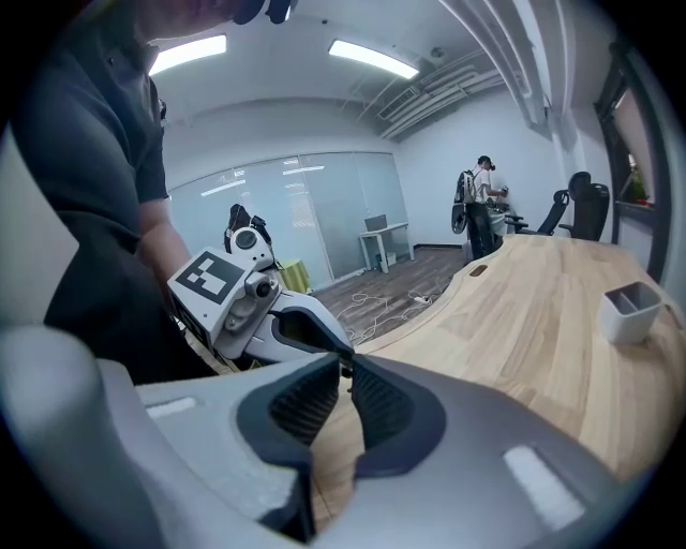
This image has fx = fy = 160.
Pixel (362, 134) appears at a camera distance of 2.72 m.
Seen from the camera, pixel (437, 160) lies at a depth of 2.48 m.
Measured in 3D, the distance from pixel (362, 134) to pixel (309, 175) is 1.55 m.
